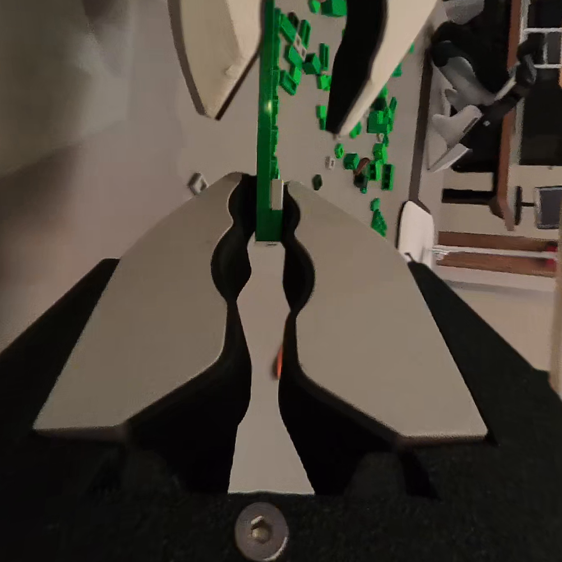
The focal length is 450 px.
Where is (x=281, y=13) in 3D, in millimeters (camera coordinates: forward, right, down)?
(228, 0, -147)

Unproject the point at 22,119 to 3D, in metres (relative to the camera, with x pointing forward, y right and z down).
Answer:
(0.123, -0.075, -0.048)

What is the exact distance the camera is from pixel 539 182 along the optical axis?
9.591 feet

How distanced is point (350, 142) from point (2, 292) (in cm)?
27.3

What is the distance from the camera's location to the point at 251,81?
0.217m

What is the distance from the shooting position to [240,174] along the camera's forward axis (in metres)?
0.123

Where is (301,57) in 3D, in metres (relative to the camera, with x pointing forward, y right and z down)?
(0.252, 0.011, -0.134)

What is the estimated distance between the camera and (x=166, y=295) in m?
0.086

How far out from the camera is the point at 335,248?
99 mm

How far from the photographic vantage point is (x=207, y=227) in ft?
0.337

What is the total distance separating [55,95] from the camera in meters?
0.130

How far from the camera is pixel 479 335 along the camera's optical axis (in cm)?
8.2

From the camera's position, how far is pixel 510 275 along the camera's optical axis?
359.8cm
